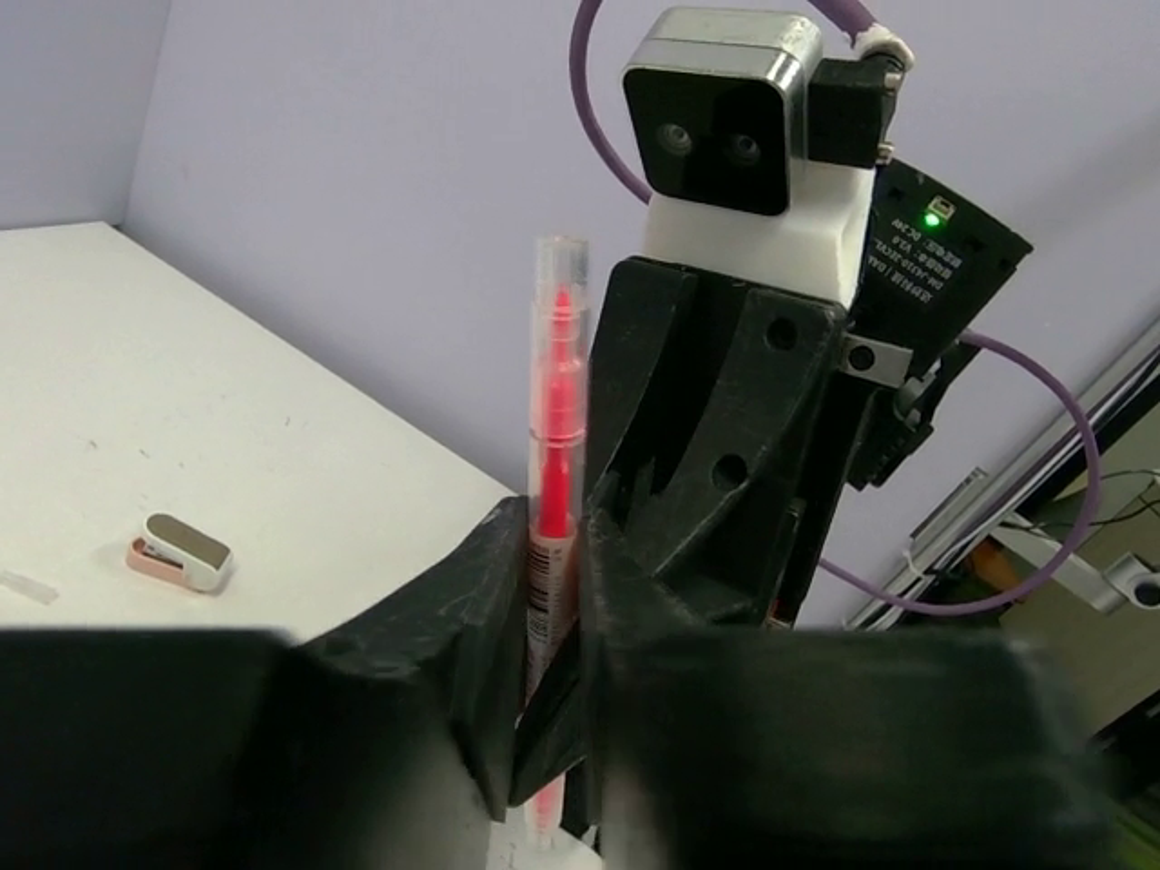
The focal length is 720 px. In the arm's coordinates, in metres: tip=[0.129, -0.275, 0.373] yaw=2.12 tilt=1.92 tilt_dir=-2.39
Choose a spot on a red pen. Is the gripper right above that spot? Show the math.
Red pen: at (555, 435)
Spot straight below the gripper: below the image
Error right in the image ≈ -0.013 m
Error up in the image ≈ -0.018 m, ignoring height (the point only appears above the landing spot because of the viewpoint)
Image right, in the arm's axes = (cos(yaw), sin(yaw)) = (cos(2.12), sin(2.12)) = (-0.522, 0.853)
Image up, in the arm's axes = (-sin(yaw), cos(yaw)) = (-0.853, -0.522)
Move = error right × image right + error up × image up = -0.013 × (-0.522, 0.853) + (-0.018) × (-0.853, -0.522) = (0.022, -0.002) m
Target = tip + move = (0.129, -0.275) + (0.022, -0.002) = (0.151, -0.277) m
Length of the move = √(0.022² + (-0.002)²) = 0.022 m
Lined up (within 0.02 m)? 0.022 ≥ 0.02, so no
